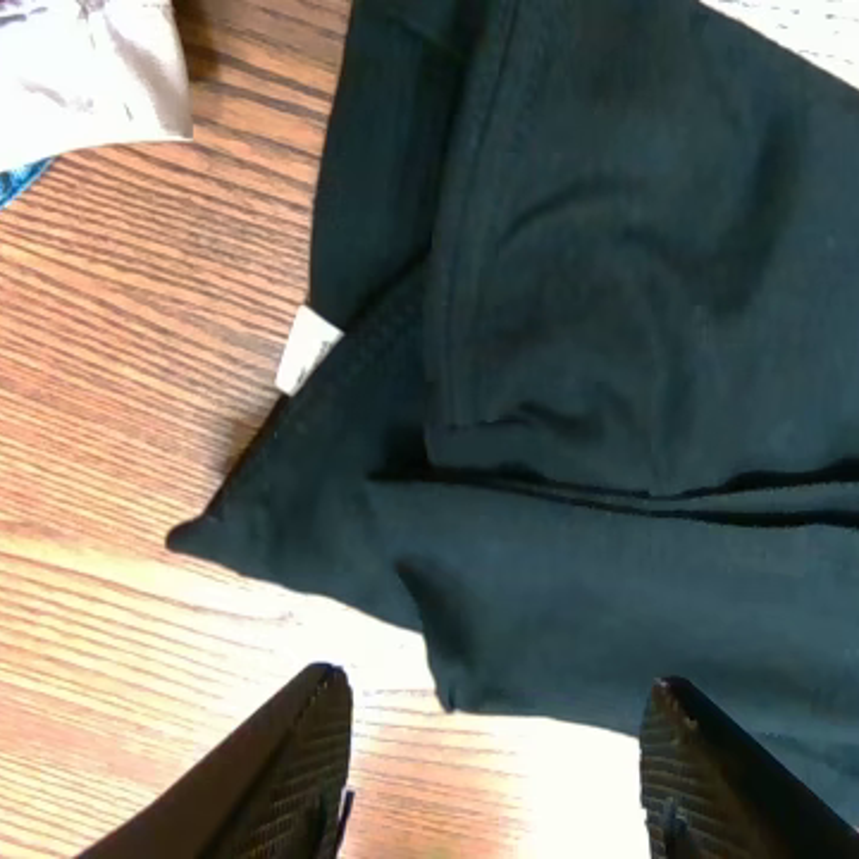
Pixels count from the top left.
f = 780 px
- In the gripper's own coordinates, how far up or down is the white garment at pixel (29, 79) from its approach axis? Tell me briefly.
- It's 6.8 centimetres up.
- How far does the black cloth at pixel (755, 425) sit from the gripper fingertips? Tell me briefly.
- approx 12.4 centimetres
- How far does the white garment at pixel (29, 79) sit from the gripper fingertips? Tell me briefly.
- approx 14.7 centimetres
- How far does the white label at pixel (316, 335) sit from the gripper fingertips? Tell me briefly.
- approx 13.4 centimetres
